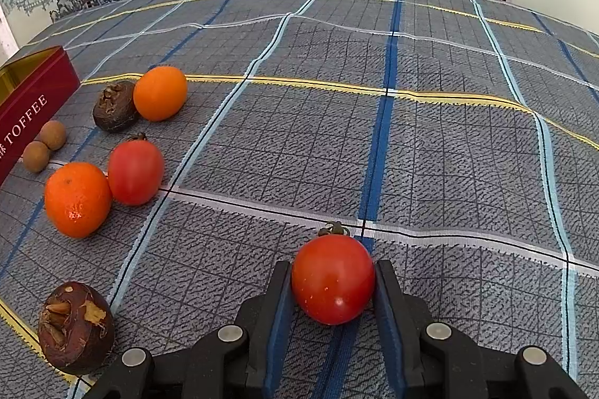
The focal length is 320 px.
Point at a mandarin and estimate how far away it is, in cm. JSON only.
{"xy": [75, 198], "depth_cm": 12.2}
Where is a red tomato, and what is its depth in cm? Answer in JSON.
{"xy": [334, 279], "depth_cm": 9.9}
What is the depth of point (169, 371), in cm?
6.6
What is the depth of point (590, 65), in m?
0.269
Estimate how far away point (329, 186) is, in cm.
15.9
